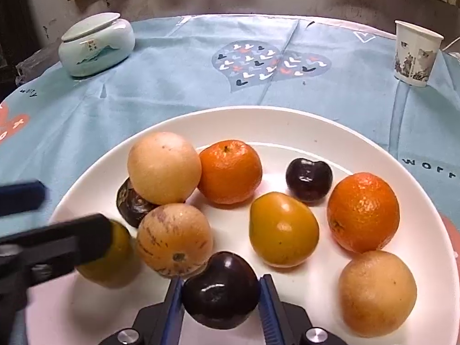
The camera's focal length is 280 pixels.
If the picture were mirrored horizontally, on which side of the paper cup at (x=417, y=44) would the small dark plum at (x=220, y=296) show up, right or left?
right
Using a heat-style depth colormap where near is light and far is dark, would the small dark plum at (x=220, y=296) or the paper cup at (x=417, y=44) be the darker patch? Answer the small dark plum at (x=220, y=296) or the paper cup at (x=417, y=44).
the paper cup
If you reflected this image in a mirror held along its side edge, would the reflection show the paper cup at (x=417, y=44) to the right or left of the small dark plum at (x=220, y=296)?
left
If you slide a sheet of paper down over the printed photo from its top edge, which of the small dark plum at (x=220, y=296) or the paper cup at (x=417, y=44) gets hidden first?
the paper cup
